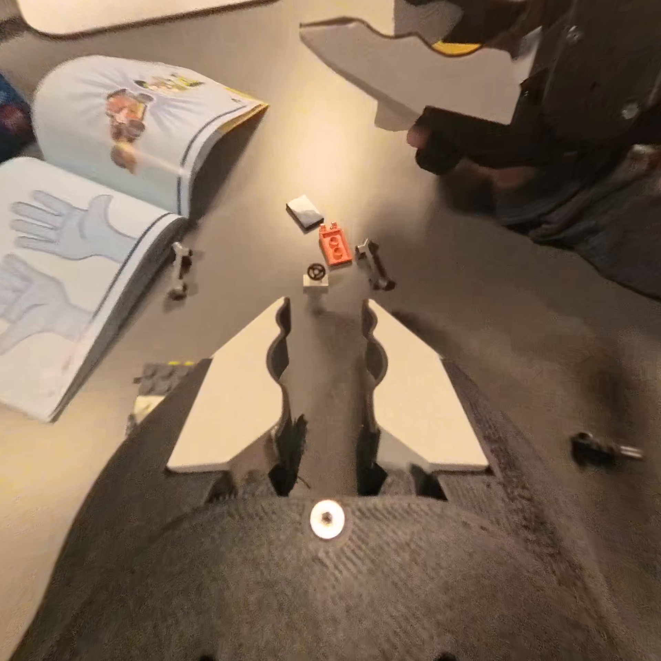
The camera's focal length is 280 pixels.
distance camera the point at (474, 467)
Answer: About 63 millimeters.
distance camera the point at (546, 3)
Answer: About 121 millimeters.
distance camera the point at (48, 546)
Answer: About 127 millimeters.
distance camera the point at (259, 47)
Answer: About 243 millimeters.
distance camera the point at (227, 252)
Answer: About 181 millimeters.
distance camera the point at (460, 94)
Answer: About 123 millimeters.
